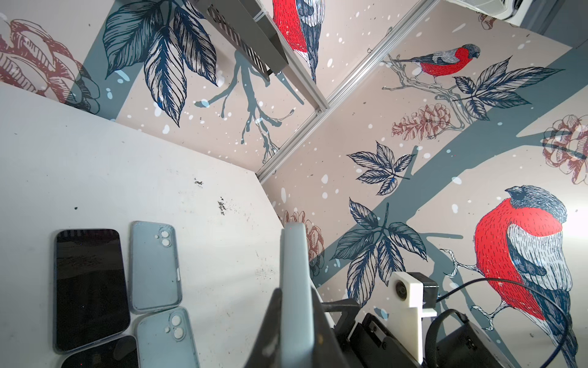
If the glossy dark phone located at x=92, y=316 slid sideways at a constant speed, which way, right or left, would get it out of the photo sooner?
left
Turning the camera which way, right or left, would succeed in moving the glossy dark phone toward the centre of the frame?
left
